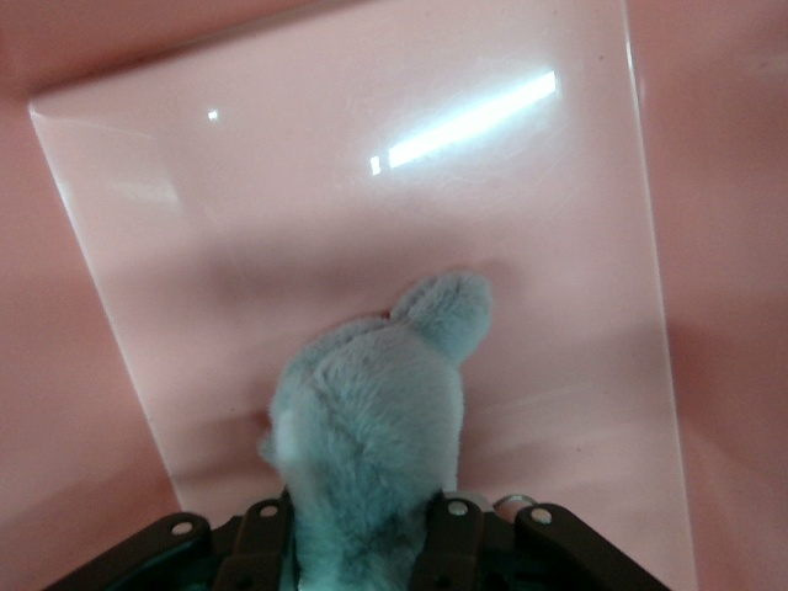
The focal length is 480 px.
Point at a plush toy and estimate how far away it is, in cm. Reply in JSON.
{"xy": [362, 446], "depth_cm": 12.5}
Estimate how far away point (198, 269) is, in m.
0.188
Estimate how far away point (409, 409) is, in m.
0.132
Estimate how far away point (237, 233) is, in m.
0.183
